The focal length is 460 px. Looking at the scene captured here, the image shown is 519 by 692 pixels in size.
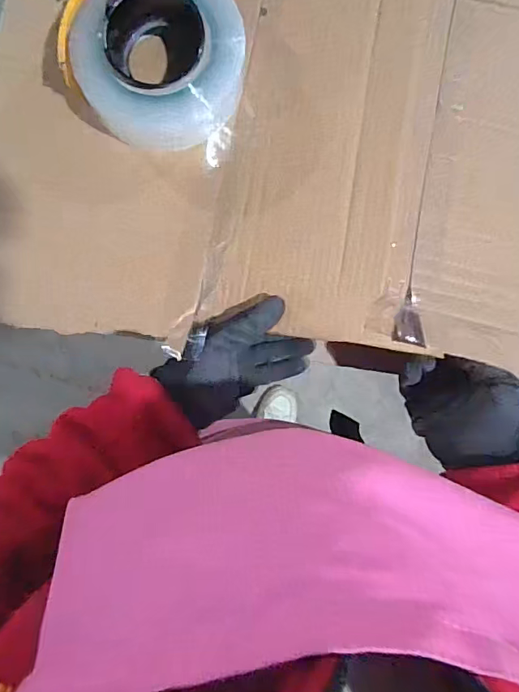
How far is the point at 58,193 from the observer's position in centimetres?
37.9

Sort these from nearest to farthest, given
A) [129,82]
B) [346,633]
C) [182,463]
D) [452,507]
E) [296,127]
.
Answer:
[346,633], [452,507], [182,463], [129,82], [296,127]

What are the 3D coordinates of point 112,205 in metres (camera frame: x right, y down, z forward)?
(-0.128, -0.123, 0.384)

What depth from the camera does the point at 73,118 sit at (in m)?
0.386

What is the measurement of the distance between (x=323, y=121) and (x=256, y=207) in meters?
0.097

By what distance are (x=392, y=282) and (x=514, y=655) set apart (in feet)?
0.901

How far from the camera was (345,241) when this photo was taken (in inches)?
15.20

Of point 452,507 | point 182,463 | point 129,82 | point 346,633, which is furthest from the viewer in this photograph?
point 129,82

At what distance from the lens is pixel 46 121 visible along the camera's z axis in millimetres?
384

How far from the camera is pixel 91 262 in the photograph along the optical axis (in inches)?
14.78

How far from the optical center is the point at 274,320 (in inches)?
14.39

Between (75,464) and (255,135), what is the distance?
30.0 centimetres

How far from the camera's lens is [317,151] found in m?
0.395

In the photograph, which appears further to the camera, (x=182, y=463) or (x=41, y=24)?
(x=41, y=24)

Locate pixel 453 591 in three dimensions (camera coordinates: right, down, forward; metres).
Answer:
(0.066, 0.084, 0.175)

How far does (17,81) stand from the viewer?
384 mm

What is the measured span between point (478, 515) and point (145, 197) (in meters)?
0.326

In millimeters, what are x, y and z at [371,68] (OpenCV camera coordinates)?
(97, -244, 399)

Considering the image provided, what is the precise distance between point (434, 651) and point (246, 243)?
30.2cm

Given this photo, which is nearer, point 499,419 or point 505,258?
point 499,419

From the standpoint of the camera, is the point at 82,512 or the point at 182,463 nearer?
the point at 82,512

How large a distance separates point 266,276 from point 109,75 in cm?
20.4

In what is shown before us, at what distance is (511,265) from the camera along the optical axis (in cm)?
40.6
